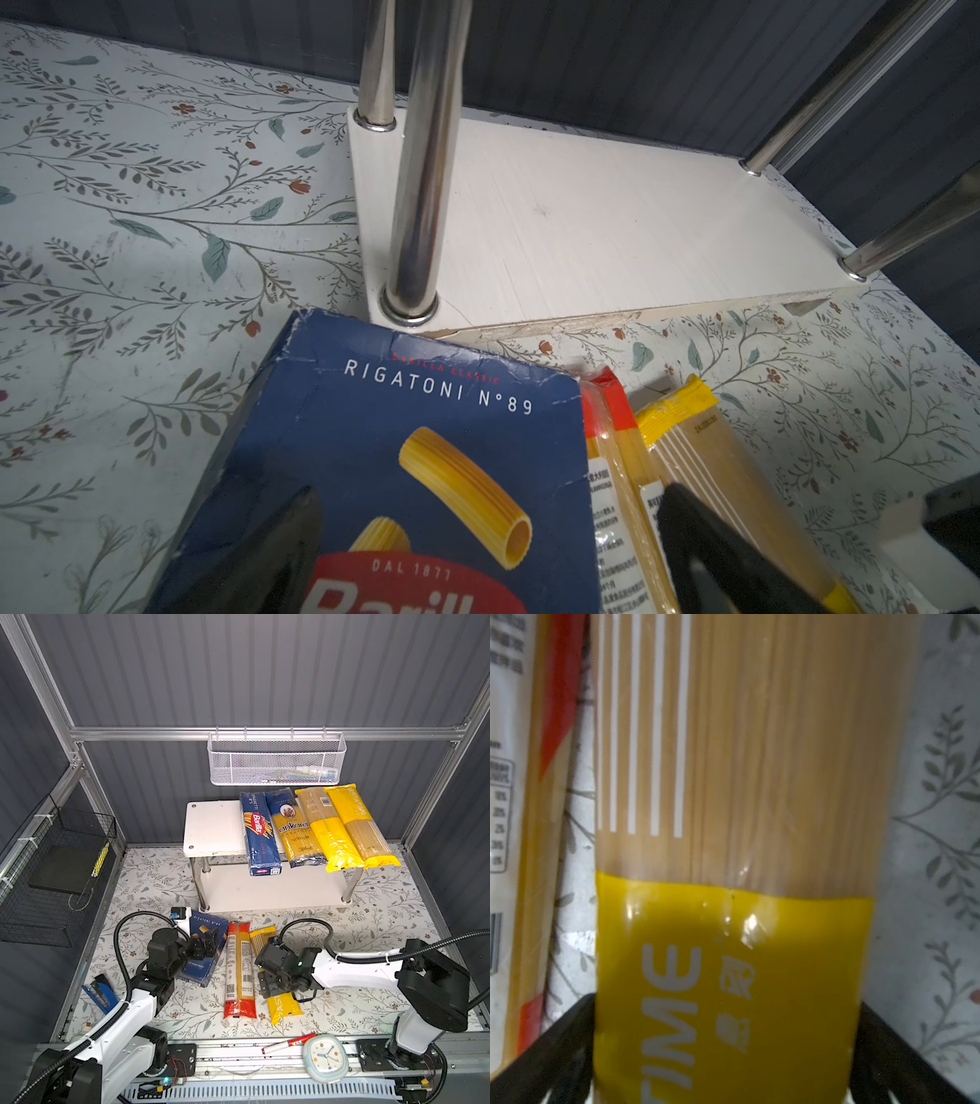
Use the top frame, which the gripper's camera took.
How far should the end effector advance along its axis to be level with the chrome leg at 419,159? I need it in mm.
55 mm from the fingertips.
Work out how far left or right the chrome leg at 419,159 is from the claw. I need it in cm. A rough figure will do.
About 2 cm to the left, I think.
